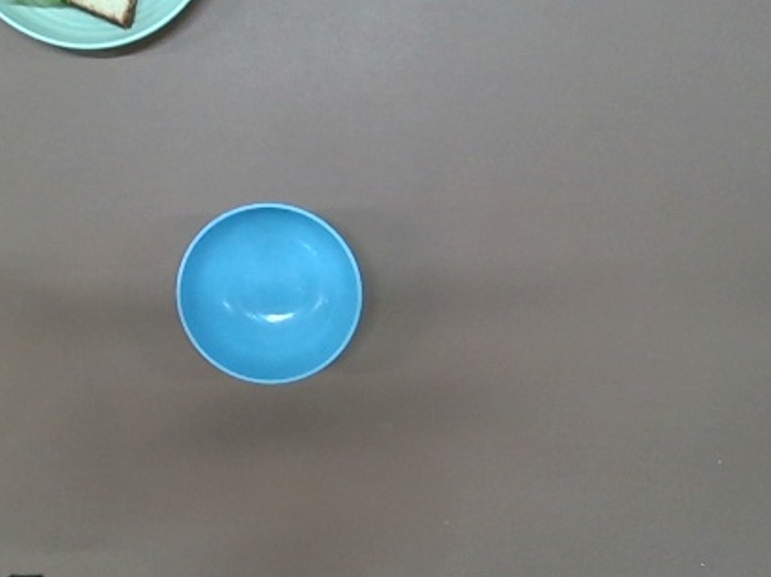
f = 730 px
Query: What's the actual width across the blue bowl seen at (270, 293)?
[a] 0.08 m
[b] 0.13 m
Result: b
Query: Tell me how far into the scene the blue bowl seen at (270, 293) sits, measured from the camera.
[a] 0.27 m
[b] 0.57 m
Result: b
